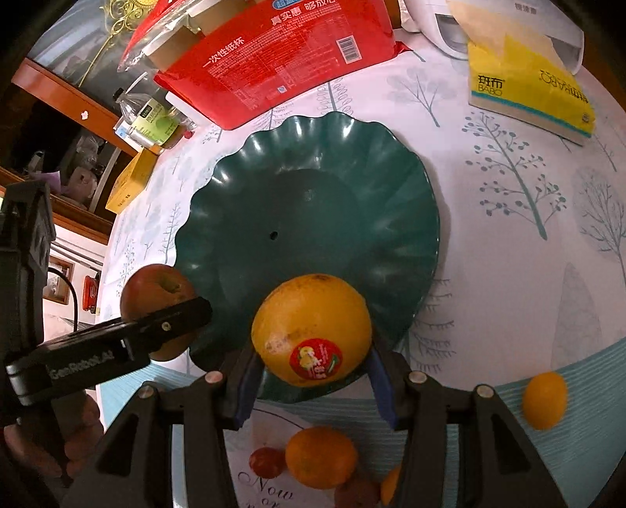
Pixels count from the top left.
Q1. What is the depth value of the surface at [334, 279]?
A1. About 0.103 metres

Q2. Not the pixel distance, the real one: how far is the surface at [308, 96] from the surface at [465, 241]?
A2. About 0.252 metres

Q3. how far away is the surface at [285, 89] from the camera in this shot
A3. About 0.240 metres

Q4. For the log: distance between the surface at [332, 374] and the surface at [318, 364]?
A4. About 0.009 metres

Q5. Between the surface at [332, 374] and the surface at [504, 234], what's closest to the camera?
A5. The surface at [332, 374]

